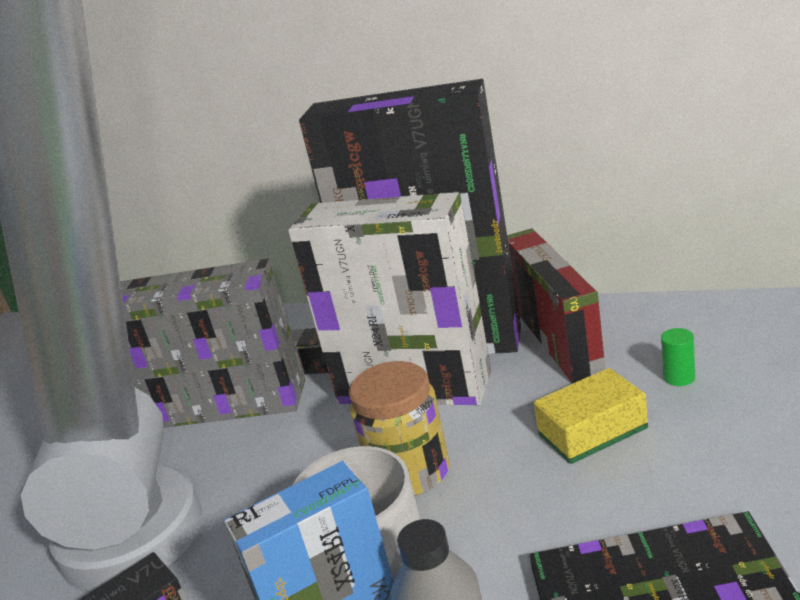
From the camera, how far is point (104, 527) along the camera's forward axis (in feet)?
2.367

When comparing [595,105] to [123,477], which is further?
[595,105]

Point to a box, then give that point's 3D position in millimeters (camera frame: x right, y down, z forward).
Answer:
[557, 305], at (155, 5, 848)

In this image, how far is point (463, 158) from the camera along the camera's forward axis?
0.843 metres

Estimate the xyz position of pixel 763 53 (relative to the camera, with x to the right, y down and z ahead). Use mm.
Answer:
(417, -283, 987)

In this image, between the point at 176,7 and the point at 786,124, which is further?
the point at 176,7

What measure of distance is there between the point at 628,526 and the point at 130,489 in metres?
0.406

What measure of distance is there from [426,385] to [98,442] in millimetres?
275

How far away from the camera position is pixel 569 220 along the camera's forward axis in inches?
45.64

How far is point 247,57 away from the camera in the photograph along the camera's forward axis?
1169 millimetres

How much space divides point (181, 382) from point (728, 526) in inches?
21.97

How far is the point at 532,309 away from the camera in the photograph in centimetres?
94.4

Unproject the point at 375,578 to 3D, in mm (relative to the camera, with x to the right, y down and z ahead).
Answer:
(-16, 182, 564)

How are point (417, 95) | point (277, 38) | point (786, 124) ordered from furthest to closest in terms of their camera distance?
point (277, 38)
point (786, 124)
point (417, 95)

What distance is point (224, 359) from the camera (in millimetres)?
902

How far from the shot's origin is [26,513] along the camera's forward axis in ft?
2.314

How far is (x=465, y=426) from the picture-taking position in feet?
2.784

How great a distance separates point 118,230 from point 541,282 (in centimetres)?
78.8
